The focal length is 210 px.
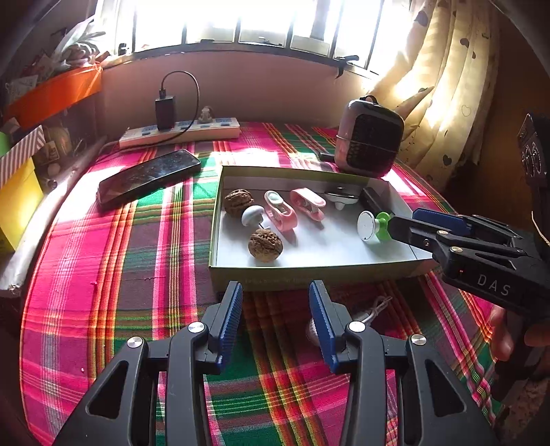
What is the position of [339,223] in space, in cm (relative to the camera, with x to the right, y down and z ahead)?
(7.7, -1.1, 24.8)

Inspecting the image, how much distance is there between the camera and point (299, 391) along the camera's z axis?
119mm

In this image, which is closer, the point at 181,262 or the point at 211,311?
the point at 211,311

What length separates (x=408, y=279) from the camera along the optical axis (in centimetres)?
20.3

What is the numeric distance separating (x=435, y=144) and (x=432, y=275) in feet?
2.433

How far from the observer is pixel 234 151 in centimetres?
35.3

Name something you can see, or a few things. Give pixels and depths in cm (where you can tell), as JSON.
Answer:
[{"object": "cord", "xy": [376, 310]}, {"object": "black phone", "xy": [148, 177], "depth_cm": 25.0}, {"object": "small heater", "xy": [370, 137], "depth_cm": 29.8}, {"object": "charger", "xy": [165, 113], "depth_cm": 32.9}, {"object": "shallow white box", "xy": [309, 271], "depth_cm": 15.6}]

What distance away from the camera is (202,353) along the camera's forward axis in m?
0.067

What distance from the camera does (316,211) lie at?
24.0 cm

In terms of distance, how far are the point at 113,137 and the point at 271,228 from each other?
0.554m

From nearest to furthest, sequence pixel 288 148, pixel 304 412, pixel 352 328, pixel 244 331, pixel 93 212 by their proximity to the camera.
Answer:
pixel 352 328, pixel 304 412, pixel 244 331, pixel 93 212, pixel 288 148

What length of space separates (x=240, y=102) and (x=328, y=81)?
266 millimetres

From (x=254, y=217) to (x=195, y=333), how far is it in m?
0.146

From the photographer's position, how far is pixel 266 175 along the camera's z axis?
0.840ft

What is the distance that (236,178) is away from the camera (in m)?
0.253

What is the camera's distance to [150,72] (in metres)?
0.348

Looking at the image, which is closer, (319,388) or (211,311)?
(211,311)

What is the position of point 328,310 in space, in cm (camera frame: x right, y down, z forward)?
(2.4, 3.5, 8.9)
